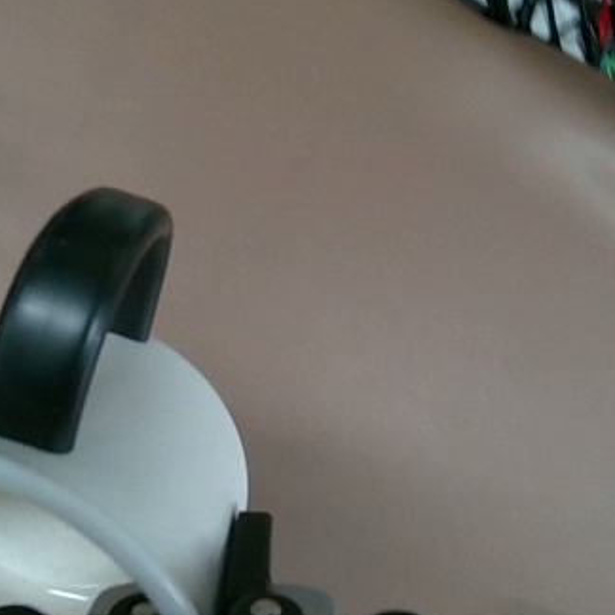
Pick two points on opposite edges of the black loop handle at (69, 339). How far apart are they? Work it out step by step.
Actual span ~ 4.6 cm
Opposite edges: (34, 446), (119, 190)
Span in pixels = sqrt((119 - 34)**2 + (446 - 190)**2) = 270 px
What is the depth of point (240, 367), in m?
0.504
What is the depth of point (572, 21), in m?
0.590
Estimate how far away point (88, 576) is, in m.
0.195
